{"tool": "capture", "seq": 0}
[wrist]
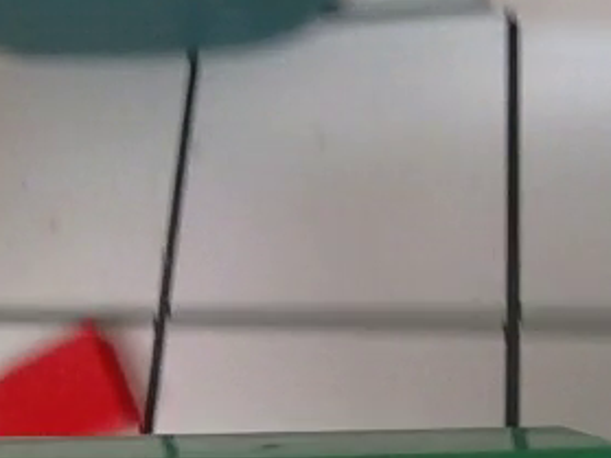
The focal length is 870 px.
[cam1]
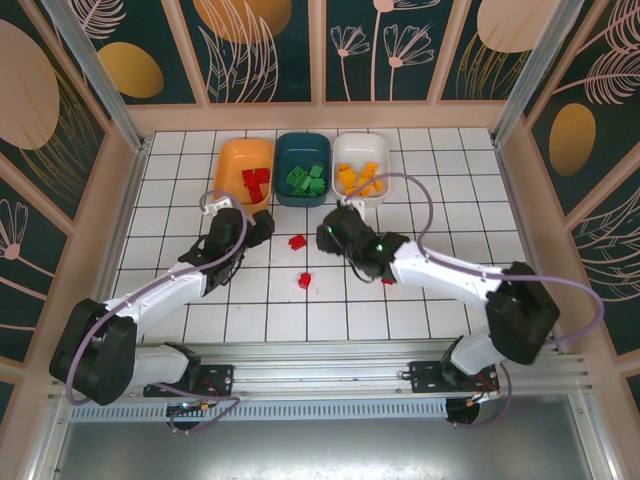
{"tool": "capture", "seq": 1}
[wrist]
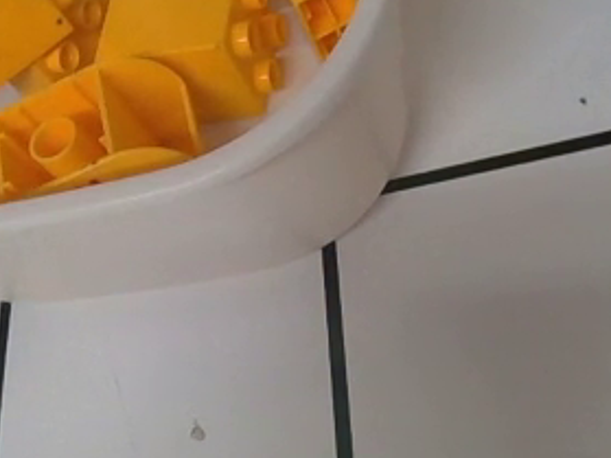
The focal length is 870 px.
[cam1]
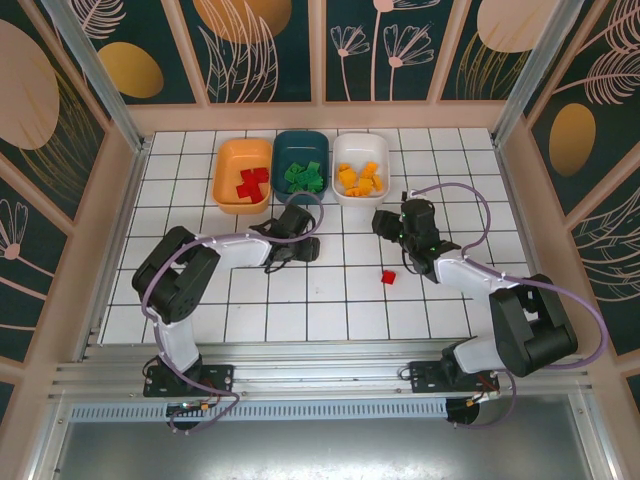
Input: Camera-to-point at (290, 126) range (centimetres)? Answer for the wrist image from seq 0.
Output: 26.9 cm
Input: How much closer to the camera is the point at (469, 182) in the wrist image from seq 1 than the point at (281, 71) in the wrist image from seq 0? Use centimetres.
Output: 5.6 cm
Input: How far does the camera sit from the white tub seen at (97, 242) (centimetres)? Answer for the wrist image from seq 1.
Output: 19.6 cm
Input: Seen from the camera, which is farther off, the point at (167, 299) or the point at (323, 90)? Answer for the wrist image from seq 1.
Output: The point at (167, 299)
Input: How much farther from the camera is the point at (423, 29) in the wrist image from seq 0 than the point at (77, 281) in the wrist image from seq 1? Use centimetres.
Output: 4.8 cm
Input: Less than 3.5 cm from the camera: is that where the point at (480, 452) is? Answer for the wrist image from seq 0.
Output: No
